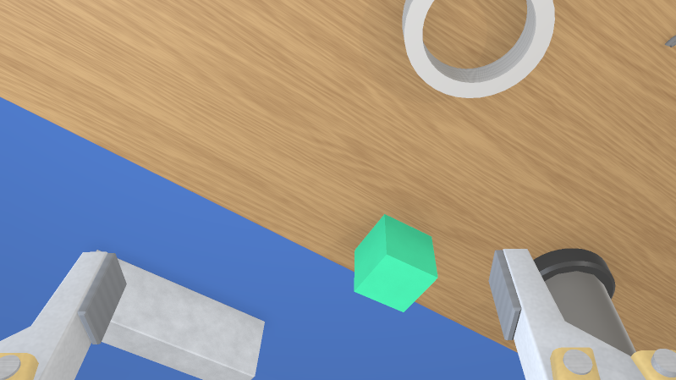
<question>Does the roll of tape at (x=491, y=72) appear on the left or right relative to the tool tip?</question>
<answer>Right.</answer>
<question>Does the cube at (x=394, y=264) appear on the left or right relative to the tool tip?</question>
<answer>Right.</answer>
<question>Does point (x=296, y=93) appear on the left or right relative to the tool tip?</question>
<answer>Left.</answer>
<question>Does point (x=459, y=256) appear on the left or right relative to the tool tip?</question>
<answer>Right.</answer>
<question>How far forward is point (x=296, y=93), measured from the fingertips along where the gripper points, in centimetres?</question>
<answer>Roughly 29.3 cm.</answer>
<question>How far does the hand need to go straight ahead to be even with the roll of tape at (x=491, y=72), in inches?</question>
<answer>Roughly 10.9 in.</answer>
